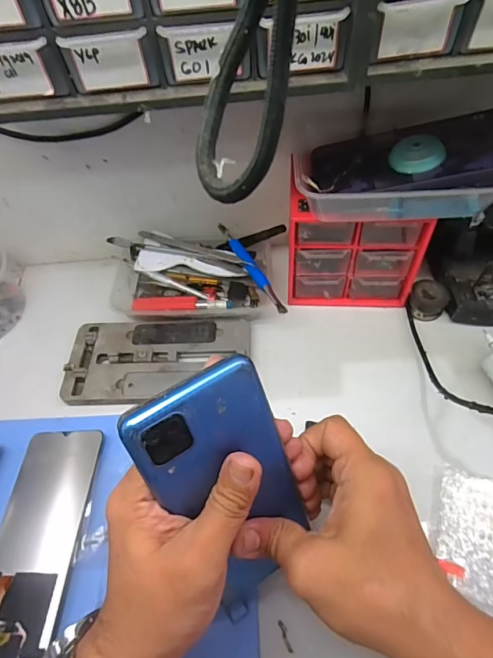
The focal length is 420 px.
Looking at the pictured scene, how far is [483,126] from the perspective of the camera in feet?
1.146

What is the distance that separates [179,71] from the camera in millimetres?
247

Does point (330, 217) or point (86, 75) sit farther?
point (330, 217)

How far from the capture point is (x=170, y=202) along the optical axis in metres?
0.453

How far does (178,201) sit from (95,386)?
21.2 centimetres

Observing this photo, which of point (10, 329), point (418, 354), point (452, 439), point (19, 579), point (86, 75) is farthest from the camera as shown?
point (10, 329)

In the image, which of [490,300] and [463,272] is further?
[463,272]

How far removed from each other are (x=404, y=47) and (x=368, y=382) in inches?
10.45

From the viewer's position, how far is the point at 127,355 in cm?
40.9

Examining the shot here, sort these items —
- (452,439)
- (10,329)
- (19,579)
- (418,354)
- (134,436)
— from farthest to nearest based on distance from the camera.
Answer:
(10,329), (418,354), (452,439), (19,579), (134,436)

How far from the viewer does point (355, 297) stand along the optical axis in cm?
44.9

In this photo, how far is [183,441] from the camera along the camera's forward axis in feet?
0.691

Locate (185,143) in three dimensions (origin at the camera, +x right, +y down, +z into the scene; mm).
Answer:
(-59, -179, 403)

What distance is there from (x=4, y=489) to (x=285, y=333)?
0.288 meters

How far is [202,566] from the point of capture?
0.199 metres

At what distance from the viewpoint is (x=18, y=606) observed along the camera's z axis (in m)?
0.290

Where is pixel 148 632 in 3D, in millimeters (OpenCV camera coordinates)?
(-47, 146, 201)

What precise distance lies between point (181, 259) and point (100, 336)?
0.388 feet

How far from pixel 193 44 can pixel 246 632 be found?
0.371 m

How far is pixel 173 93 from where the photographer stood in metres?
0.252

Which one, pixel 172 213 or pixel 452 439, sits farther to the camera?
pixel 172 213

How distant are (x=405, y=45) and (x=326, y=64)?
46 mm

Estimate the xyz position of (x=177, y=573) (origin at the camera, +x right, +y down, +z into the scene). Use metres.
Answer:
(-0.033, 0.116, 0.199)
